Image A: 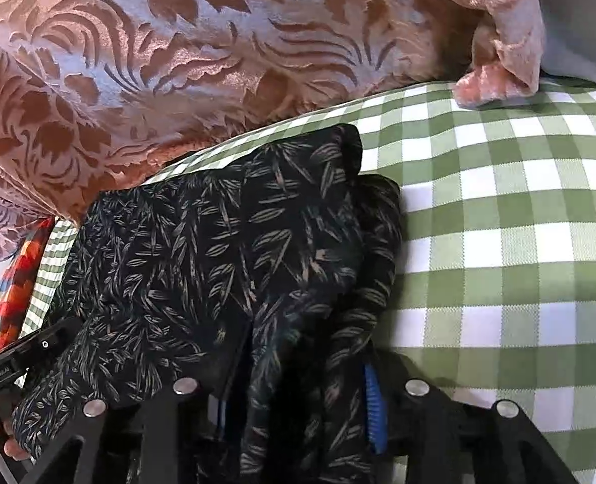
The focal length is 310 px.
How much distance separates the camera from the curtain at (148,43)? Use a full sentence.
The distance from the camera to the curtain at (148,43) is 7 inches.
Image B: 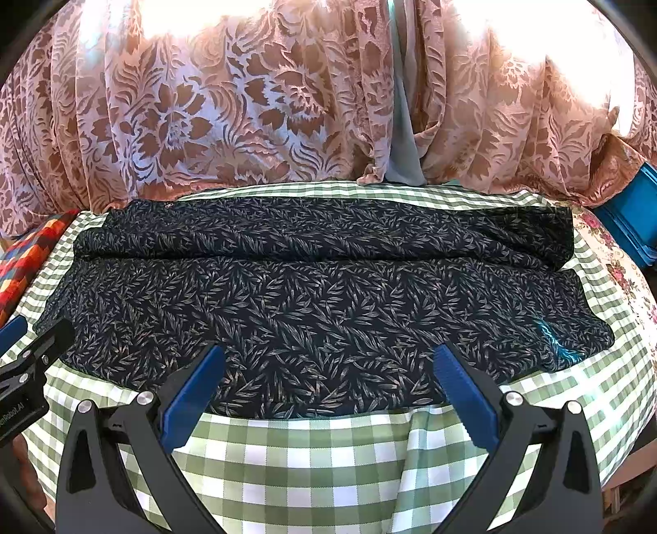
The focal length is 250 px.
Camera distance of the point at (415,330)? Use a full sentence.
The z-distance from the camera to the point at (415,330) is 8 inches.
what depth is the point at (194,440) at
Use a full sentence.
The point at (194,440) has a depth from the camera of 5 inches.
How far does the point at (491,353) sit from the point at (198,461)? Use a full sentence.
From the point at (198,461) to the point at (491,353) it is 9 inches.
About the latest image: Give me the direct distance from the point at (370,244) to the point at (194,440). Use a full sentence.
The actual distance between the point at (370,244) and the point at (194,440) is close to 10 inches.
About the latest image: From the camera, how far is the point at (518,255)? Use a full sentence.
Relative to the camera, the point at (518,255) sits at a depth of 10 inches.
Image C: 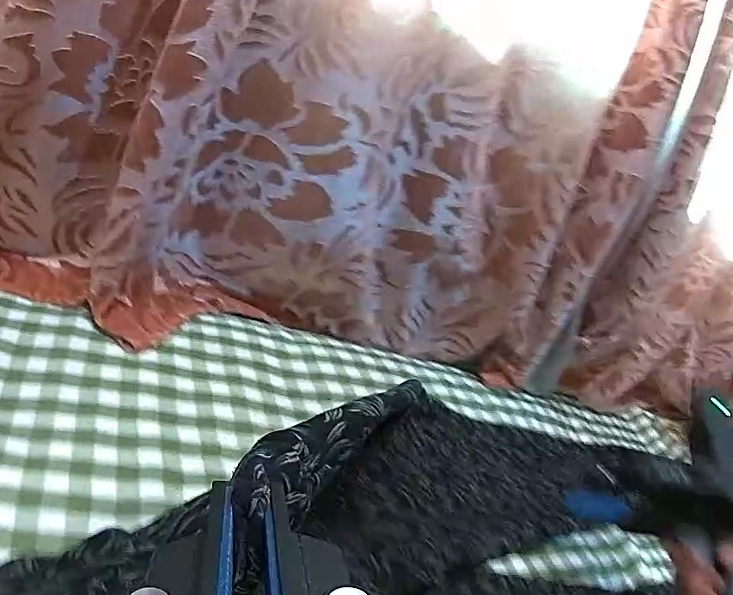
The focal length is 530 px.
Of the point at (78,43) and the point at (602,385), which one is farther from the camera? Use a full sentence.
Between the point at (602,385) and the point at (78,43), the object deeper in the scene is the point at (602,385).
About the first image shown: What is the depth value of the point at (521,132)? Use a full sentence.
The camera is separated from the point at (521,132) by 4 inches.
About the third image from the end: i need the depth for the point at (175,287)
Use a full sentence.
By my estimate, the point at (175,287) is 5 inches from the camera.
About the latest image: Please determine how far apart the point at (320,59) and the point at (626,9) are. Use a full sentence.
The segment joining the point at (320,59) and the point at (626,9) has a length of 14 inches.
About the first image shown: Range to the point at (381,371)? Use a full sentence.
The point at (381,371) is at a depth of 3 inches.
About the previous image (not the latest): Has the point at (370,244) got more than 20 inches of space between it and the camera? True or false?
False.
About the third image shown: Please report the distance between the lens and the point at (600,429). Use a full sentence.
From where the picture was taken, the point at (600,429) is about 28 inches away.
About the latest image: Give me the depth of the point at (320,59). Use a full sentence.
The depth of the point at (320,59) is 17 inches.
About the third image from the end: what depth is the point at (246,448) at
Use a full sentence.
Looking through the camera, the point at (246,448) is about 3 inches away.
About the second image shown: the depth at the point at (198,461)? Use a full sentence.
From where the picture was taken, the point at (198,461) is about 5 inches away.
